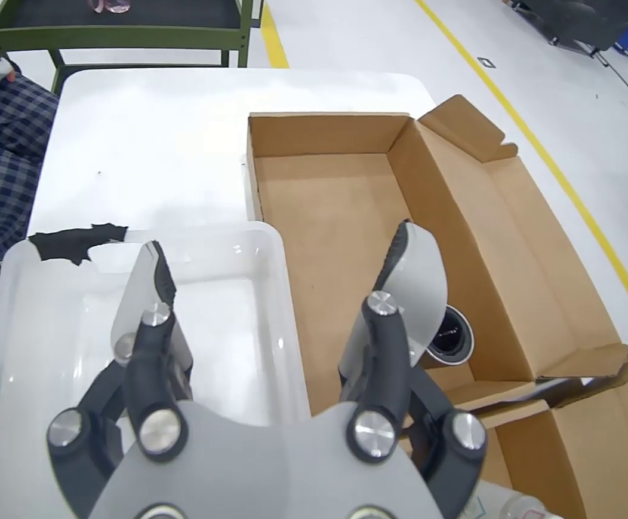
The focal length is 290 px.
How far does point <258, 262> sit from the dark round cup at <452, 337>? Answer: 7 in.
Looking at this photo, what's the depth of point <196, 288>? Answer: 11 in.
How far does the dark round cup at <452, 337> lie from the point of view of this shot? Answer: 10 in.
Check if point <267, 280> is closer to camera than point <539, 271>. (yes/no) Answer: Yes.
